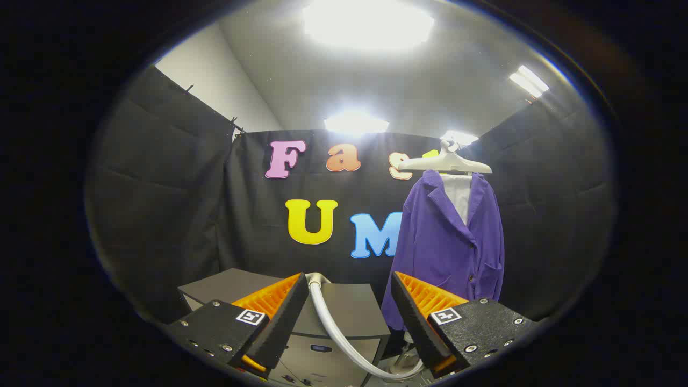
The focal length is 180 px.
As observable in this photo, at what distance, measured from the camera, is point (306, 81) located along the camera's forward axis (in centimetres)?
184.4

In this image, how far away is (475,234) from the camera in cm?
44.5

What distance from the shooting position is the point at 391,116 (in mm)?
2931

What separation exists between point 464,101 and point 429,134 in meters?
1.449

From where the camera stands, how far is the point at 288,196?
1070 millimetres

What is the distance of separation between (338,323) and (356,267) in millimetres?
701

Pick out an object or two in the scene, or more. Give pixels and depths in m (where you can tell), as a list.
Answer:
- hose (336, 328): 0.227 m
- jacket (449, 242): 0.448 m
- hanger (446, 161)

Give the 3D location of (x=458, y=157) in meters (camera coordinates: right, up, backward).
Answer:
(0.409, 0.185, -0.543)

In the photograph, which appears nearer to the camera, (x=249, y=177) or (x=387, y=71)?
(x=249, y=177)

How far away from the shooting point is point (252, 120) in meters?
1.773

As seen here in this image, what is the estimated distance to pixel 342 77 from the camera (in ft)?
6.057

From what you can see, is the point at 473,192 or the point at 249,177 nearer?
the point at 473,192

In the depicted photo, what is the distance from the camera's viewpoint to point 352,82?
6.465 feet

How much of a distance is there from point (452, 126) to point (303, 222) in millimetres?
3749

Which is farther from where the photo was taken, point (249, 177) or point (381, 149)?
point (381, 149)

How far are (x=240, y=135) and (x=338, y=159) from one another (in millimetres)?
770

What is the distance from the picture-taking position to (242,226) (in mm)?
909

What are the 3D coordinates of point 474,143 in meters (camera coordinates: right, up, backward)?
(1.003, 0.524, -1.067)
